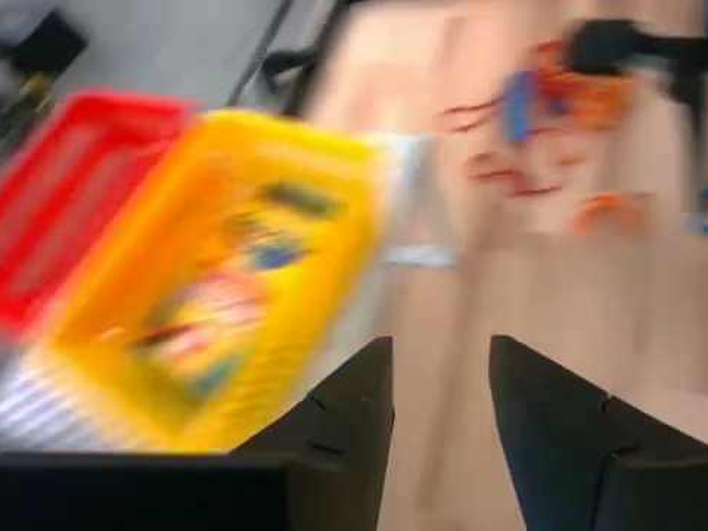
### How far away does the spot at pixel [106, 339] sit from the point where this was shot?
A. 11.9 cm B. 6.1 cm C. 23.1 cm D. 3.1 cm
C. 23.1 cm

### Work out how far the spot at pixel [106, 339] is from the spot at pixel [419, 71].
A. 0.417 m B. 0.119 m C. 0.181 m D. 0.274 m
A. 0.417 m

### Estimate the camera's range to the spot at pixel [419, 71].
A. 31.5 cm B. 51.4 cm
B. 51.4 cm

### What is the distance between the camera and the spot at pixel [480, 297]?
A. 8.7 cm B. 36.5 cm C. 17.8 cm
B. 36.5 cm

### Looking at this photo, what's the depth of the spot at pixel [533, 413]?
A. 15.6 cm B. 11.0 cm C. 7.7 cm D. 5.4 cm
C. 7.7 cm

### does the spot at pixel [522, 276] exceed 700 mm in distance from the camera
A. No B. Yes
A. No

